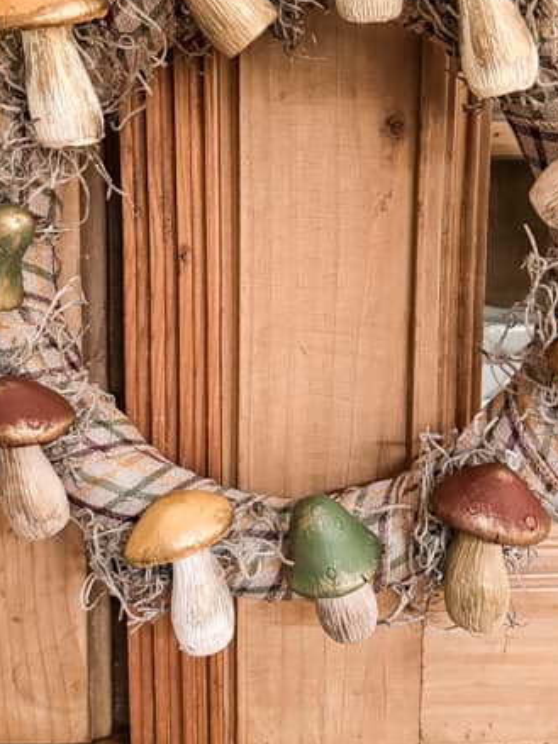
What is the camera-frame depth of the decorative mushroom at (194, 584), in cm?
46.4
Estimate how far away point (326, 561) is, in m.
0.465
